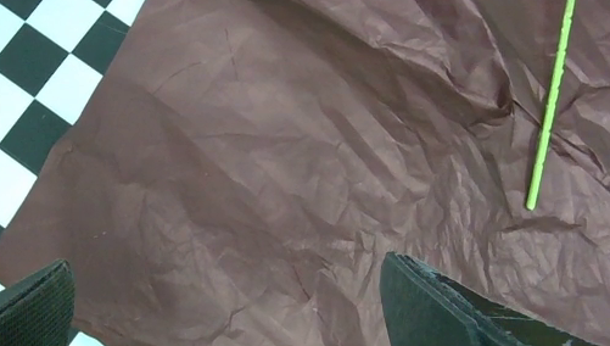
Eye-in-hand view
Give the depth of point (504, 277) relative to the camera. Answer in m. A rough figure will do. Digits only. 0.35
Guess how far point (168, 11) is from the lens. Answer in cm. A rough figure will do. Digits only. 32
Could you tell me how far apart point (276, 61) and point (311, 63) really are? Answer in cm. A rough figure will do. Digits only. 2
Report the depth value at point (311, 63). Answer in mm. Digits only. 324
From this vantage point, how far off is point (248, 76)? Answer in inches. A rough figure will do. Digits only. 13
